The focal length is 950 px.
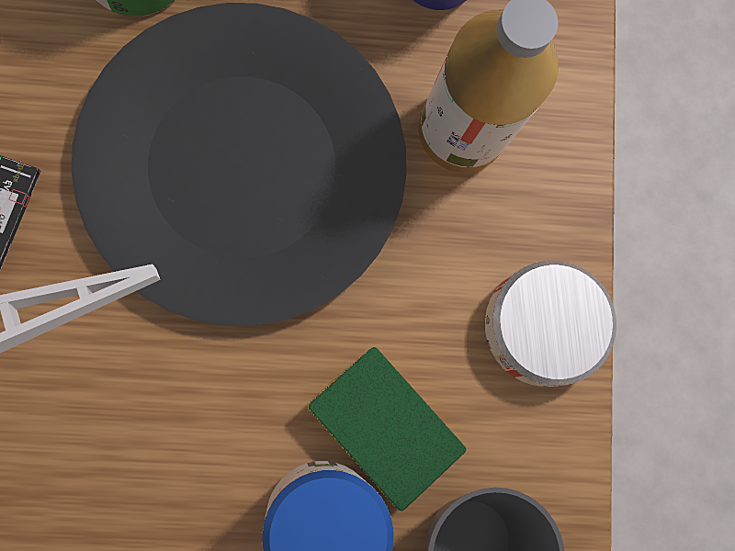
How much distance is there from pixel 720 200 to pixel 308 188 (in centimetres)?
114.7

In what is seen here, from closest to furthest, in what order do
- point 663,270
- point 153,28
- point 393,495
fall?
point 393,495 → point 153,28 → point 663,270

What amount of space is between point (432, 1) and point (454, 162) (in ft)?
0.395

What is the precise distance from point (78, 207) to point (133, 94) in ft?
0.290

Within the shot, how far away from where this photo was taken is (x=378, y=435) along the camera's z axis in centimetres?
61.7

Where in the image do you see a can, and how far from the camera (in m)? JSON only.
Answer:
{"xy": [550, 323], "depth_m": 0.633}

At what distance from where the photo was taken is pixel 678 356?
156.6 cm

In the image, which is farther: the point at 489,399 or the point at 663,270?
the point at 663,270

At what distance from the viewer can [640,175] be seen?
5.268 feet

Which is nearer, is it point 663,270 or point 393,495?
point 393,495

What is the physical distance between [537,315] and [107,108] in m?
0.325

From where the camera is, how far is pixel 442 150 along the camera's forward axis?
2.123 ft

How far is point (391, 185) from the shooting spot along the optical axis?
0.656 meters

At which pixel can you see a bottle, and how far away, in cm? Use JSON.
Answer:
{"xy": [490, 84], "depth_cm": 53.2}

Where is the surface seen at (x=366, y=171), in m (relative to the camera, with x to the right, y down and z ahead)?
(-0.001, -0.073, 0.662)

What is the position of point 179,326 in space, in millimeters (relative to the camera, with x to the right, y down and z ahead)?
(-128, 35, 647)

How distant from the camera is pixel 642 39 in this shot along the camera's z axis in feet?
5.385

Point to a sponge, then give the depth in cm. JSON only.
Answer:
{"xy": [387, 428], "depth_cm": 61.8}

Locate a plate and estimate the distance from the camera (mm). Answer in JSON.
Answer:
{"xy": [240, 163], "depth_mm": 662}

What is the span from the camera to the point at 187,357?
64.4 cm

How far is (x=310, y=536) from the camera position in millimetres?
528
